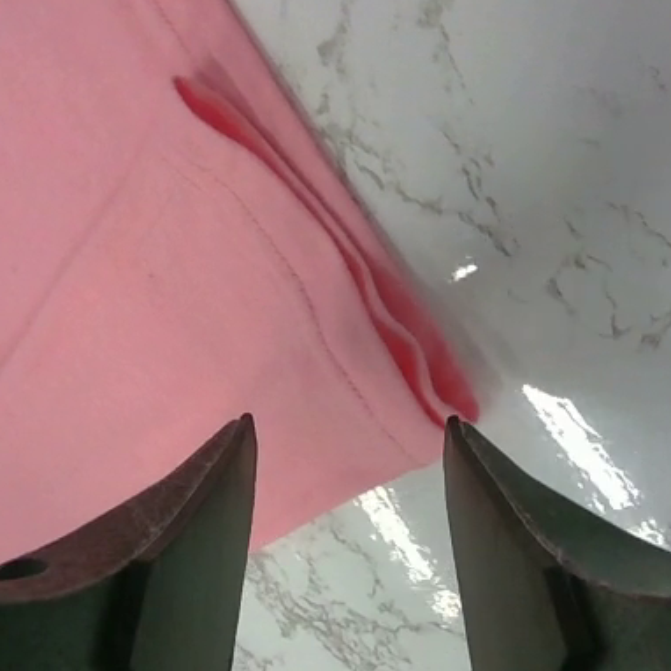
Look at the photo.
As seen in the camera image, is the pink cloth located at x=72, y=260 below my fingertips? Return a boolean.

False.

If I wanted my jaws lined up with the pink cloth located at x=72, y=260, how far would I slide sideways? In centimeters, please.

Left by 9 centimeters.

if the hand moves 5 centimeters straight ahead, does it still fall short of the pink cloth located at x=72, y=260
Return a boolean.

True

